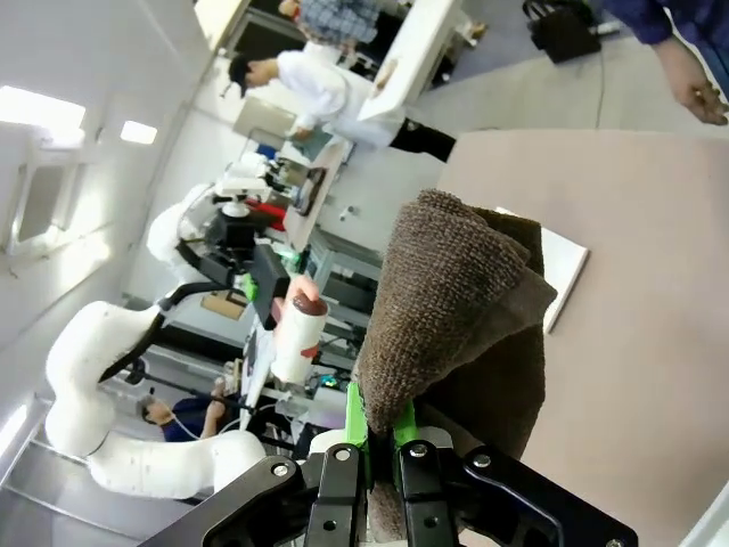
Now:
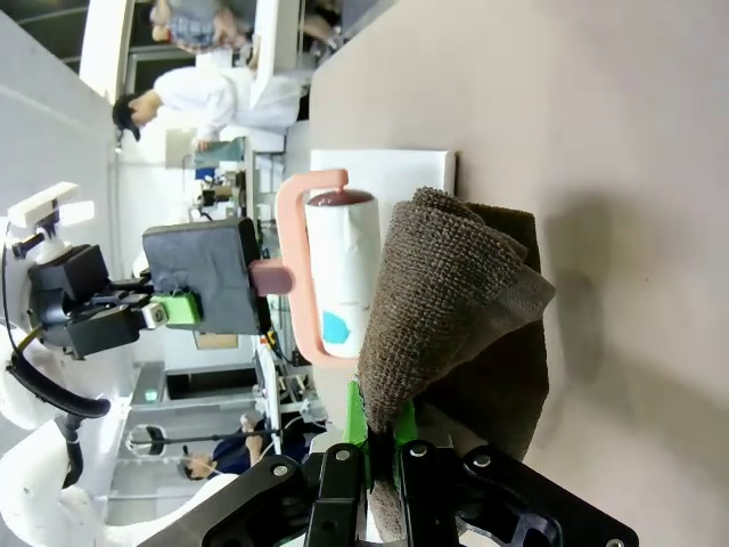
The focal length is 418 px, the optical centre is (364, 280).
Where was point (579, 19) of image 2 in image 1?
[693, 215]
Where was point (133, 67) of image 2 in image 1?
[244, 25]
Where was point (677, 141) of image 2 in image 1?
[715, 295]
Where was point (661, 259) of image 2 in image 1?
[689, 347]
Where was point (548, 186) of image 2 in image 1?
[642, 293]
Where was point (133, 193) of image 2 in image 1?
[195, 139]
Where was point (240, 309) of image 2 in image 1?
hidden
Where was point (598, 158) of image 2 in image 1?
[675, 290]
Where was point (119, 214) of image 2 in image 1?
[173, 152]
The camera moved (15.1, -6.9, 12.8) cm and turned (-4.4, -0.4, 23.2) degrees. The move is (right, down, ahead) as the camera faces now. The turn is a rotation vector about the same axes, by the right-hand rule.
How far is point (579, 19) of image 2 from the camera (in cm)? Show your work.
Same point in image 1: (693, 215)
Lens distortion: too large to triangulate
Depth by eye ~ 16.3 cm
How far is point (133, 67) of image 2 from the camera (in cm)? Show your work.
Same point in image 1: (244, 25)
Lens distortion: too large to triangulate
Depth by eye ~ 434.0 cm
